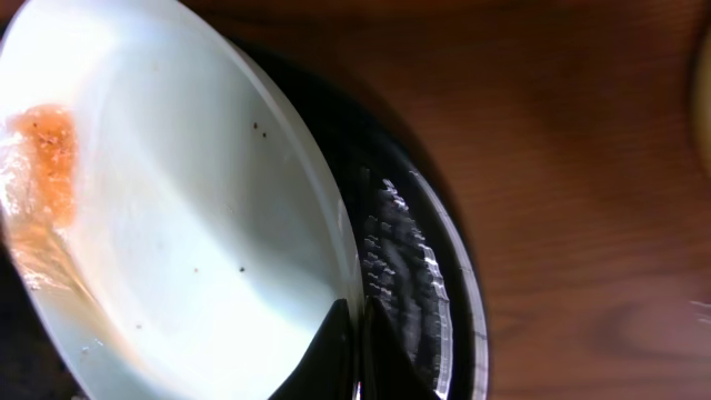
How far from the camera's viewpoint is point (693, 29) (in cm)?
20.5

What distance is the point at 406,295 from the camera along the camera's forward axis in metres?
0.202

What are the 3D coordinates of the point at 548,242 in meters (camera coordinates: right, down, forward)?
(0.118, 0.027, 0.215)

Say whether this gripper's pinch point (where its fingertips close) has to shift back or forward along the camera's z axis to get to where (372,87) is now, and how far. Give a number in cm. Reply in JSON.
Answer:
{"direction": "forward", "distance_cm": 9.8}

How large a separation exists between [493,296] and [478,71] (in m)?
0.131

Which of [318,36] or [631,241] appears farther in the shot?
[631,241]

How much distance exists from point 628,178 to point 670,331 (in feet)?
0.355

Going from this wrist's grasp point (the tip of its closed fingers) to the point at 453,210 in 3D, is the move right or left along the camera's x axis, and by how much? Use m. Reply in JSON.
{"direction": "right", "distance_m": 0.058}

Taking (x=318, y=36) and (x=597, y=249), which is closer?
(x=318, y=36)

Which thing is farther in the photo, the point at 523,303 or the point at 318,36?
the point at 523,303

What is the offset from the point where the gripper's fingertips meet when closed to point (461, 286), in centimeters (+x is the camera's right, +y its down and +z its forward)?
(6.2, 1.5, 10.9)

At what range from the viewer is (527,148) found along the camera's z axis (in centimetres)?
20.6

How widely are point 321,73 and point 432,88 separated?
60 mm

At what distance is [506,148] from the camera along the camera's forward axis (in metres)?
0.204

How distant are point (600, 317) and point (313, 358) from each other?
0.235 meters

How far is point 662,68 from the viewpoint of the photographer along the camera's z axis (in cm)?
20.7

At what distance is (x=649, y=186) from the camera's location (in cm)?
21.6

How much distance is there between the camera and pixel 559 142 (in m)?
0.207

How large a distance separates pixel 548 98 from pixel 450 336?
5.77 inches

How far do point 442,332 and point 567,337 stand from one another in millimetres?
86

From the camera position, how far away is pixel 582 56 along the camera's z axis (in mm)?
201

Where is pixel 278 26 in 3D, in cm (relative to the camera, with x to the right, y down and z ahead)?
(-3.8, -8.8, 18.4)

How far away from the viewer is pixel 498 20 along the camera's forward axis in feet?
0.636

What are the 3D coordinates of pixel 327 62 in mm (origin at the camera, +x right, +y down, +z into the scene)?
(-13, -71, 189)

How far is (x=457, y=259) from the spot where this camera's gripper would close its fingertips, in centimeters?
12.1
